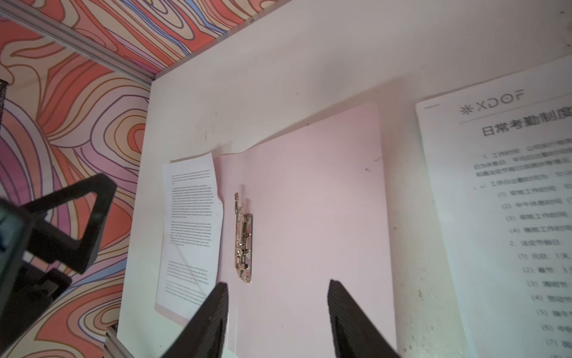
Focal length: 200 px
what's the forward distance to the metal clip from the fingertips along the approach axis
(A) 33.2 centimeters (B) 19.1 centimeters (C) 6.3 centimeters (D) 10.9 centimeters
(B)
Find the distance between the pink folder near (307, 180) and the camera.
(A) 58.9 centimeters (B) 13.8 centimeters (C) 28.6 centimeters
(C)
What lateral correction lines the TCP up with the pink folder?
(A) left: 4.7 centimeters (B) right: 4.7 centimeters
(B)
Give the horizontal offset in the image from the fingertips to the metal clip.
(A) left: 5.2 centimeters (B) right: 5.2 centimeters
(A)
